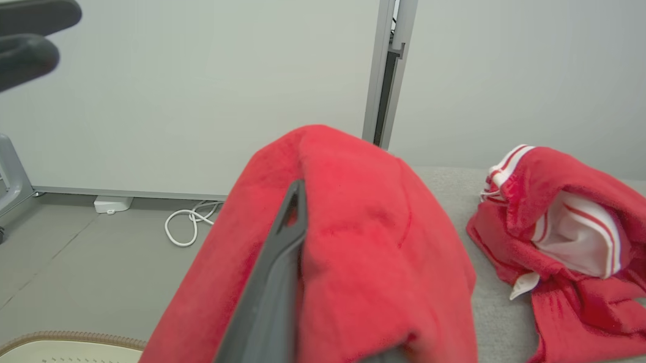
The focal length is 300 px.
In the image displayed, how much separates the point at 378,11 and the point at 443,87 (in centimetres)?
22.3

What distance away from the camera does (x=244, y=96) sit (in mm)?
691

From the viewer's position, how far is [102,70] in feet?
2.148

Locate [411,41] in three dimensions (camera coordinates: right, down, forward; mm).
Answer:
(186, -298, 629)

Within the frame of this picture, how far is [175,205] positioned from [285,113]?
47.9 cm

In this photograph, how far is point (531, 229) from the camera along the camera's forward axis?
234 mm

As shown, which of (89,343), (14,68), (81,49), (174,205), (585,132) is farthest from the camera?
(174,205)

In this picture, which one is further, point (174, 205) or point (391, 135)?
point (174, 205)

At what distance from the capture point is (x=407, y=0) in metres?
0.591

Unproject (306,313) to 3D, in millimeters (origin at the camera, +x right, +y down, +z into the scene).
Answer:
(-4, 28, 63)

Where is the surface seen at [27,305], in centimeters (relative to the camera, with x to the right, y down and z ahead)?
(-62.9, 26.4, 59.2)

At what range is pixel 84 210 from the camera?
86.1cm

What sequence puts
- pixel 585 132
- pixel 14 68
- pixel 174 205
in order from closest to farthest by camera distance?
pixel 14 68
pixel 585 132
pixel 174 205

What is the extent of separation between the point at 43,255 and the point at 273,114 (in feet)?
2.216

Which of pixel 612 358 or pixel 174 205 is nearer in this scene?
pixel 612 358

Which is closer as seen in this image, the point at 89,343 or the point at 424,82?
the point at 89,343

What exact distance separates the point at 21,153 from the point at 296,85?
0.785m

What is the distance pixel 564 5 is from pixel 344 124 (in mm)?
509

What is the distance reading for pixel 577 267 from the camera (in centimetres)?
22.6

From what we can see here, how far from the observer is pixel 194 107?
0.704 meters

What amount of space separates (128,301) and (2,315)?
249 mm

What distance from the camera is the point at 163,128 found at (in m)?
0.731

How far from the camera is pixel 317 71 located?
2.174 ft
